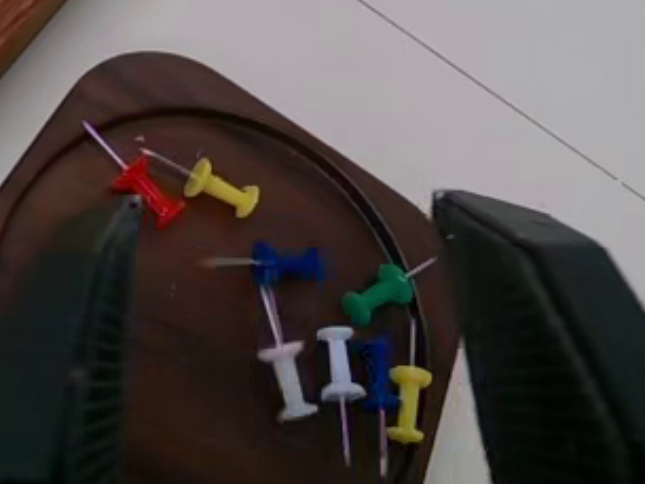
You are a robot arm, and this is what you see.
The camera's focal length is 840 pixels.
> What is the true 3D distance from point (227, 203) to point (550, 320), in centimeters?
9.4 centimeters
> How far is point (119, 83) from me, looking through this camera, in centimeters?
15.3 centimeters
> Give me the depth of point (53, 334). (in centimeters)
6.8 centimeters
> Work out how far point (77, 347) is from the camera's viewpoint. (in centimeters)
6.8 centimeters
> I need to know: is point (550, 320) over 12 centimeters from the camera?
No
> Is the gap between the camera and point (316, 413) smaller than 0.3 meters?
Yes
